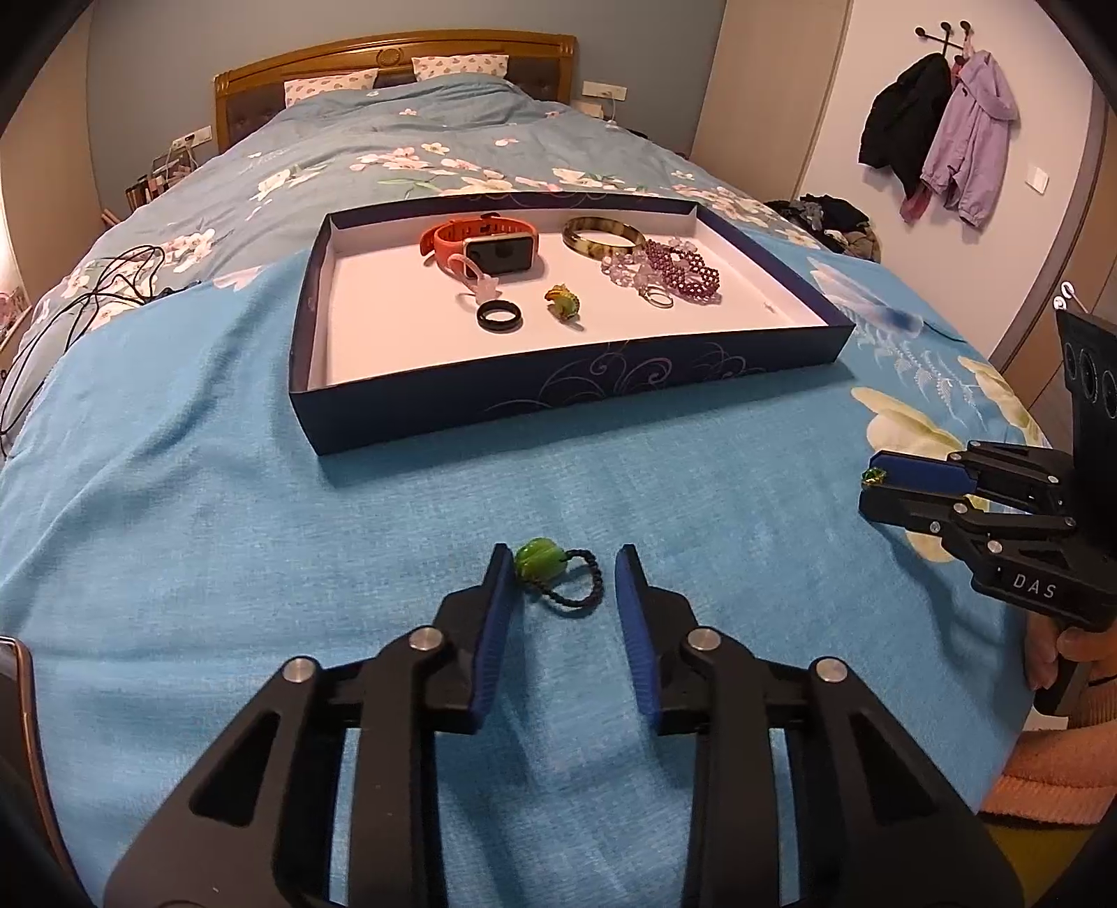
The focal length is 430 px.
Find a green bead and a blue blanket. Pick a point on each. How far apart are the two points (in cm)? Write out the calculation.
Green bead: pixel (541, 559), depth ≈ 12.1 cm
Blue blanket: pixel (200, 524), depth ≈ 11.5 cm
Difference in the image plane ≈ 12.8 cm
Depth difference = 12.1 − 11.5 = 0.6 cm
Distance = √(difference in the image plane² + depth difference²) = √(12.8² + 0.6²) = 12.8 cm
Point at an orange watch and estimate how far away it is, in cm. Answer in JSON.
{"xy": [498, 244], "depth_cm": 22.1}
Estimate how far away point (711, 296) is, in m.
0.260
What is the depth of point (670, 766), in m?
0.094
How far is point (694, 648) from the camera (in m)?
0.073
